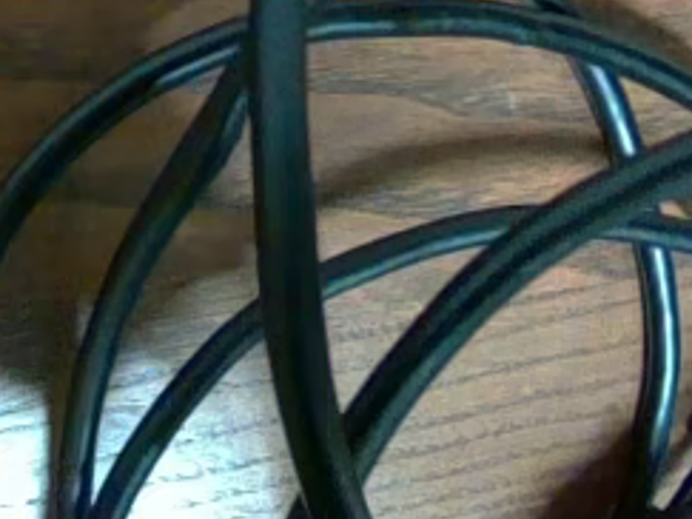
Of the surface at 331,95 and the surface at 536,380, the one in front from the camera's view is the surface at 331,95.
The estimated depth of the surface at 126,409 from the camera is 120 mm.
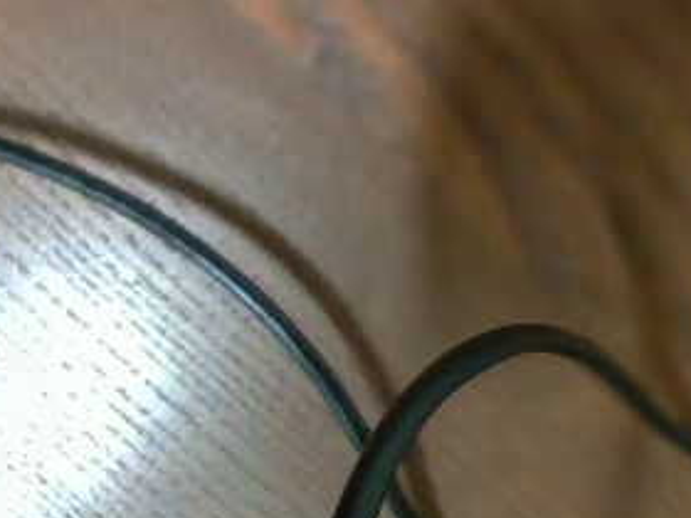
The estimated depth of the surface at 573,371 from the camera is 173 mm.
